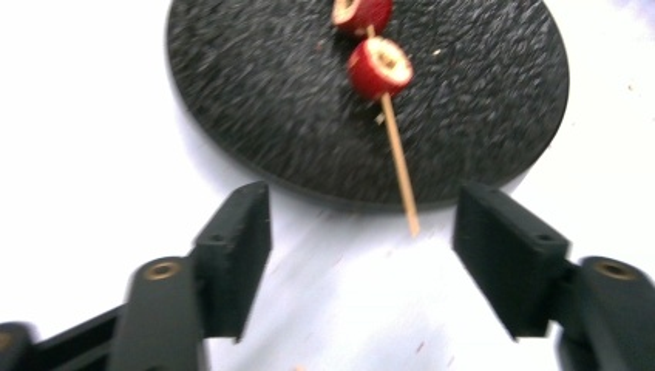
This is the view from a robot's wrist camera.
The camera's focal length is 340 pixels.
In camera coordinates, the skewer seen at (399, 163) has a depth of 15 cm.
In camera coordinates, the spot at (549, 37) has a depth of 18 cm.
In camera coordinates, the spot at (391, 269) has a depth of 15 cm.
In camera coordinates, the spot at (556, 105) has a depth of 16 cm.
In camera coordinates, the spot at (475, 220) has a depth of 9 cm.
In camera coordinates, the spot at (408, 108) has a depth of 17 cm.
